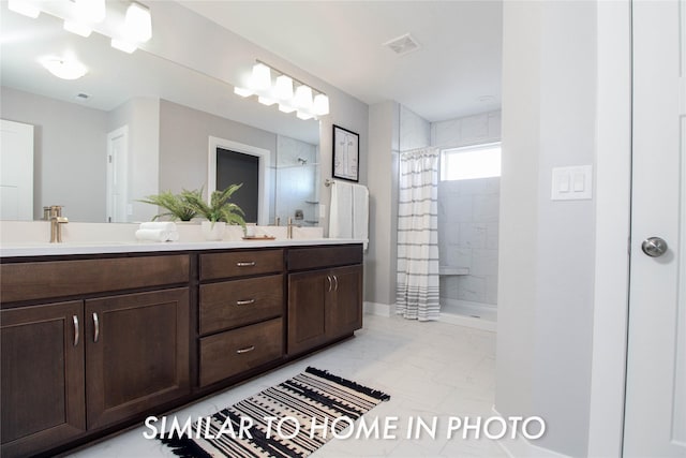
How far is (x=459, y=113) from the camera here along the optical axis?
3.84m

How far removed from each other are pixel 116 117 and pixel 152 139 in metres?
0.20

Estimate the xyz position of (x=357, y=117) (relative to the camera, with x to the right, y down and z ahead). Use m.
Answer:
(0.16, -1.23, 3.47)

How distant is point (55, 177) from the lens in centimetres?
161

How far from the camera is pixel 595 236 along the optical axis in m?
1.09

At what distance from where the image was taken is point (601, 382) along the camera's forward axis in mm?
1071

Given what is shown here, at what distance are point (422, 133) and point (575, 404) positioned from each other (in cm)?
346

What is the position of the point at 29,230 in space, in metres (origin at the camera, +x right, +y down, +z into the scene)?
(-1.48, 0.01, 1.48)

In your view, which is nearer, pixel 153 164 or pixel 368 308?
pixel 153 164

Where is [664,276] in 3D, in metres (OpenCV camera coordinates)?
(1.02, 0.15, 1.00)

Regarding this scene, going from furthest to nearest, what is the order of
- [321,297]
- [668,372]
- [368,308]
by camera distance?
1. [368,308]
2. [321,297]
3. [668,372]

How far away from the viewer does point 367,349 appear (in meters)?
2.44

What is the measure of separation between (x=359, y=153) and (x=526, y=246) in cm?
245

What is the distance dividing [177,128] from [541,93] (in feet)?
6.64

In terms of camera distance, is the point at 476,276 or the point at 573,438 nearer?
the point at 573,438

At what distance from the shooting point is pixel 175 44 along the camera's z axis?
78.8 inches

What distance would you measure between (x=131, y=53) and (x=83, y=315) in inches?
59.4

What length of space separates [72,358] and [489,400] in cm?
194

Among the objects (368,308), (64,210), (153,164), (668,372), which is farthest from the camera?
(368,308)

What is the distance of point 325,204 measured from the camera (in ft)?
10.1

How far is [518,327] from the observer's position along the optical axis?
1.32 metres

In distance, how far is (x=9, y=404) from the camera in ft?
3.48

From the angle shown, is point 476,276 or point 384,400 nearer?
point 384,400
